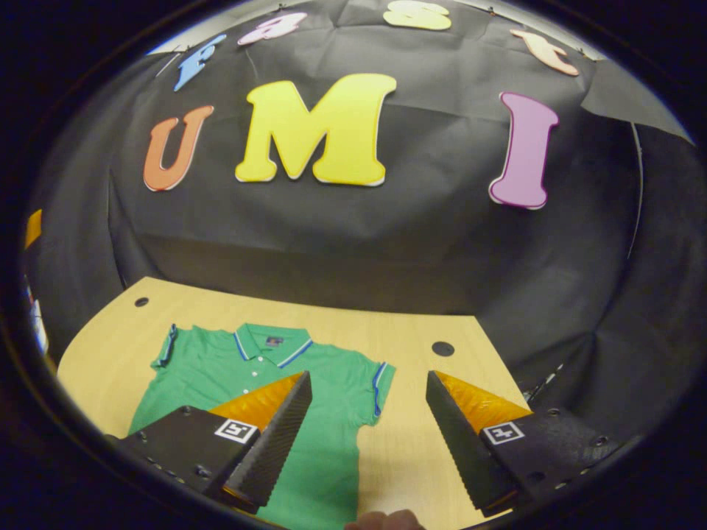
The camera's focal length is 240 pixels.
farther from camera: the spot at <563, 228> than the spot at <558, 375>?

No

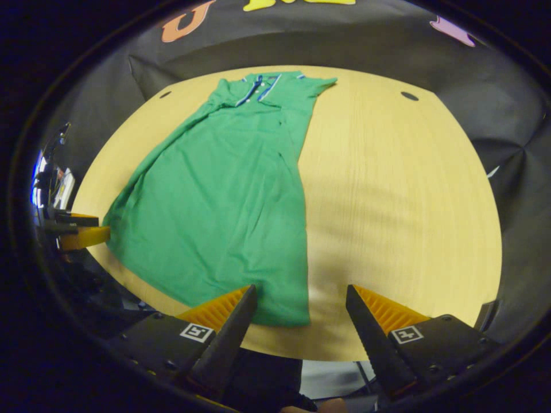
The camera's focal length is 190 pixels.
farther from camera: the spot at <420, 330> than the spot at <319, 94>?

No

